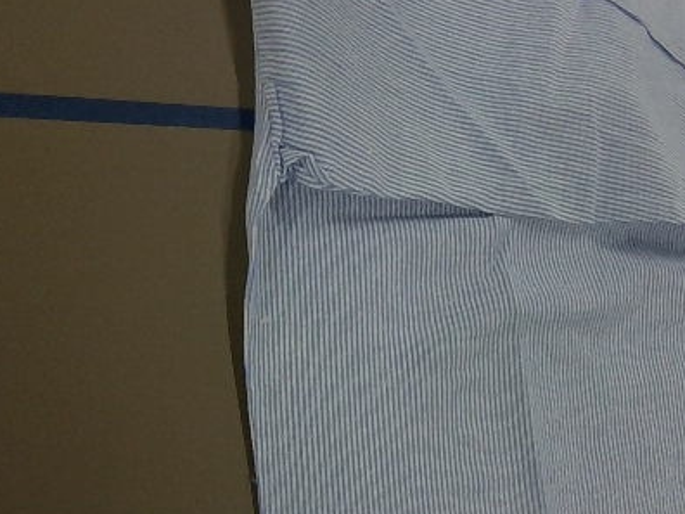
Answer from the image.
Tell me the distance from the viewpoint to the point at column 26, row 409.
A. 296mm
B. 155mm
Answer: A.
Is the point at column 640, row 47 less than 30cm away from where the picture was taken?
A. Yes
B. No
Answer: B.
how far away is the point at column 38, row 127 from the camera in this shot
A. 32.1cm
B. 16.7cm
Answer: A.
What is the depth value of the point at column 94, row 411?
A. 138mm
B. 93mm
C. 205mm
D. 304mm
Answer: D.
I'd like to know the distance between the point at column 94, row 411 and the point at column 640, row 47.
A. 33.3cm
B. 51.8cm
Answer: A.
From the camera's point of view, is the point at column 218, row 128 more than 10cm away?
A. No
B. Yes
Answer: B.
